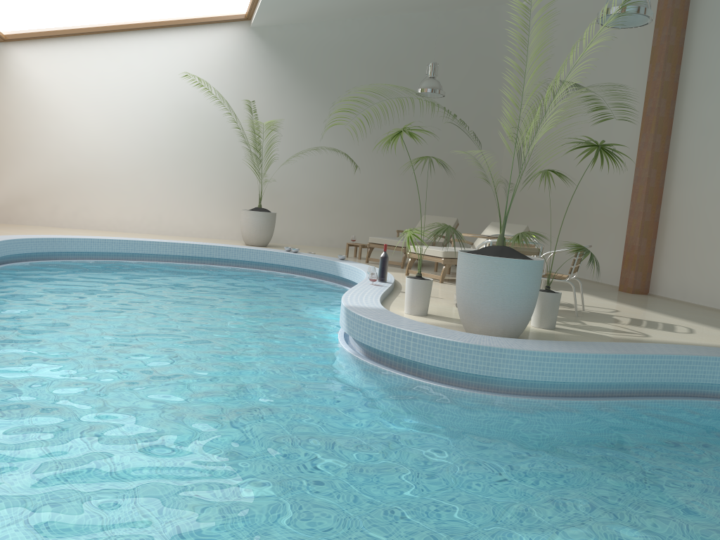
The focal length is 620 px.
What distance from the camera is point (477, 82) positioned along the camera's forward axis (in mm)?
13424

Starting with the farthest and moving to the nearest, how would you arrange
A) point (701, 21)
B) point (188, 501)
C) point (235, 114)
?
point (235, 114) → point (701, 21) → point (188, 501)

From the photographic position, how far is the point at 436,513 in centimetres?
248

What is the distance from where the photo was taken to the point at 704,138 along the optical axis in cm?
847

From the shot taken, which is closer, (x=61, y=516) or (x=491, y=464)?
(x=61, y=516)

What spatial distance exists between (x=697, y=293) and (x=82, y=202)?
10363 mm

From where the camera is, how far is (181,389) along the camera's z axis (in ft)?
12.2

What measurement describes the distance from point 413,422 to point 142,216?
31.9 feet

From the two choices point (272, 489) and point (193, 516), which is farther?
point (272, 489)

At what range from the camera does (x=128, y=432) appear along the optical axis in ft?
9.83

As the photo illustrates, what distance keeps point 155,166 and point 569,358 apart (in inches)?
382

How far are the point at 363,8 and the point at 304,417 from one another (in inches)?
404

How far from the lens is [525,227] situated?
9.23 m

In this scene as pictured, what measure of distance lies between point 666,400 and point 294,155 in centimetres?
940

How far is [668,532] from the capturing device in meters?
2.50

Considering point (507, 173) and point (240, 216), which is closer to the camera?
point (240, 216)

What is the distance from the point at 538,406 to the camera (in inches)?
159

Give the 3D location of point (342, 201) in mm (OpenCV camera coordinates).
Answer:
(-373, -1424, 12956)

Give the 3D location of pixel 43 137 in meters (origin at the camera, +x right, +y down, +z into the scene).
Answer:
(-5.75, -2.41, 11.32)

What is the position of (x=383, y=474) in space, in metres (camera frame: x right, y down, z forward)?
(0.11, 0.92, 2.80)

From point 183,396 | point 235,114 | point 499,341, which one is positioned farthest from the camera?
point 235,114

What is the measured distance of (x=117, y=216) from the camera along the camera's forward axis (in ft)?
38.8

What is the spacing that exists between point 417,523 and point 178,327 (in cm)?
351
